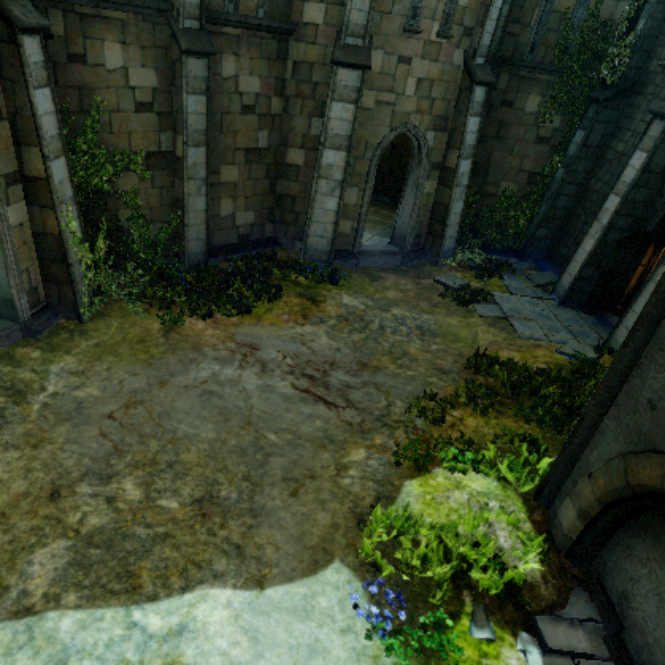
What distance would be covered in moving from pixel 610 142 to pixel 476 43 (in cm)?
528

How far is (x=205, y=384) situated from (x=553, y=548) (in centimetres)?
609

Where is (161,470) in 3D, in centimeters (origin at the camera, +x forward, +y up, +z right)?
(723, -206, -257)

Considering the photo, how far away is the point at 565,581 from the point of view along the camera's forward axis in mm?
6931

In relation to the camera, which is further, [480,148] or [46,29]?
[480,148]

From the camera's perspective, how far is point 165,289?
11.0 m

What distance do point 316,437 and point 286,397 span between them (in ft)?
3.99

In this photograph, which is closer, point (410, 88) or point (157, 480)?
point (157, 480)

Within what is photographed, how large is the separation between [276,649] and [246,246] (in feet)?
38.6

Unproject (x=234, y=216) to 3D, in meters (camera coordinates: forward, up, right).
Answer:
(14.64, 3.33, -2.91)

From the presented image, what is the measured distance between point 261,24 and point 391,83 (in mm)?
3765

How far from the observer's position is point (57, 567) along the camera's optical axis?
5595 mm

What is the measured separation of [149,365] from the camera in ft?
30.8

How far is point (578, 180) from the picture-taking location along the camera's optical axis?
1742 centimetres

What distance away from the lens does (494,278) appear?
55.0 ft

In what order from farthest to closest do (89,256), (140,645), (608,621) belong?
(89,256)
(608,621)
(140,645)

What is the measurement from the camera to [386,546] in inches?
261

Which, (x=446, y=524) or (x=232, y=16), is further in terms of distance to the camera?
(x=232, y=16)

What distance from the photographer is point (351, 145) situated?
14245 mm

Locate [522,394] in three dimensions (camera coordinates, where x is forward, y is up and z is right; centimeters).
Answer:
(1037, -124, 367)

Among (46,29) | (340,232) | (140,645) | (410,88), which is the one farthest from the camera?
(340,232)

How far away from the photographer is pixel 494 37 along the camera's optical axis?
1522cm

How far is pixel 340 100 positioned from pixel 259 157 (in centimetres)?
266
